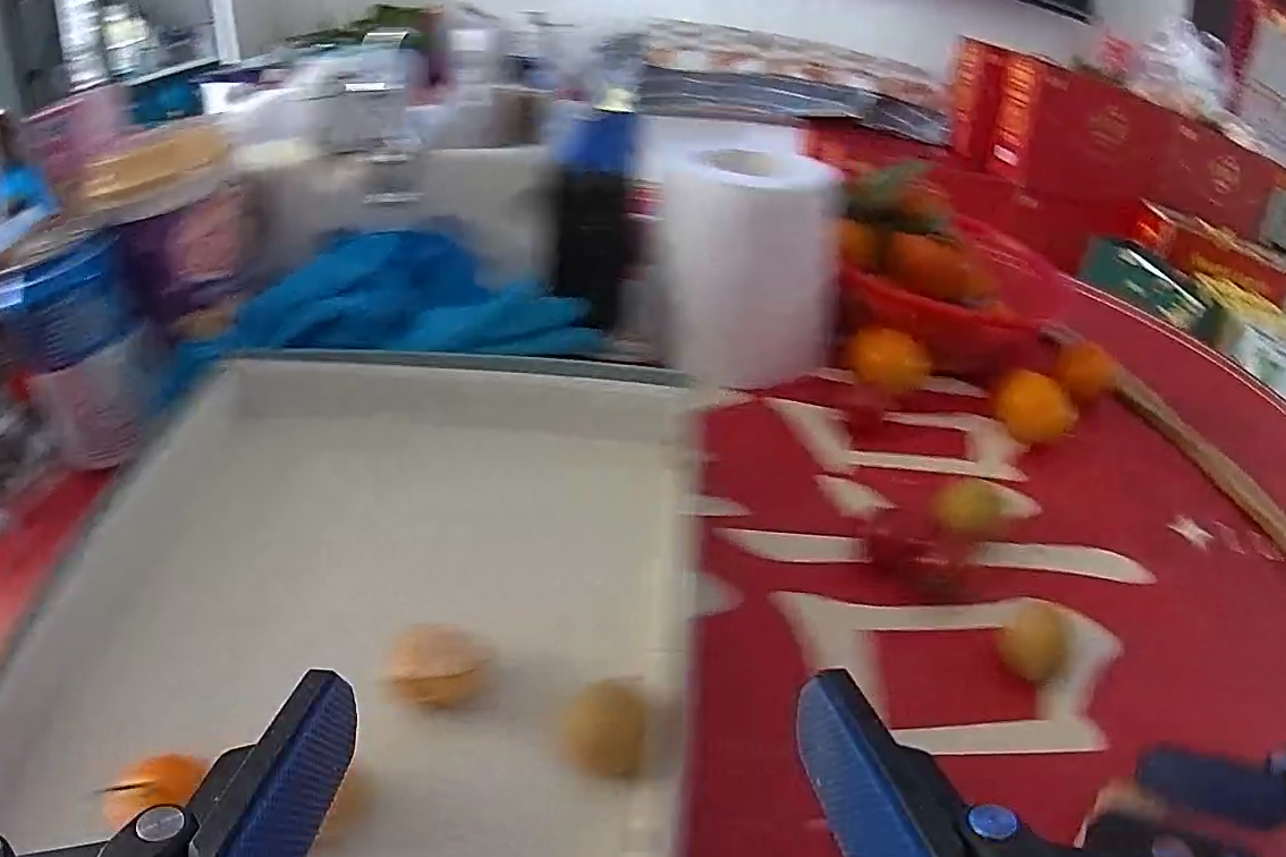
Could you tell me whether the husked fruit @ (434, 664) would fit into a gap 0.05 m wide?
Yes
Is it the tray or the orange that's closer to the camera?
orange
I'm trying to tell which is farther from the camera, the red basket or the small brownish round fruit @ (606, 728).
red basket
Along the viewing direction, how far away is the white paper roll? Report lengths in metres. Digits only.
0.274
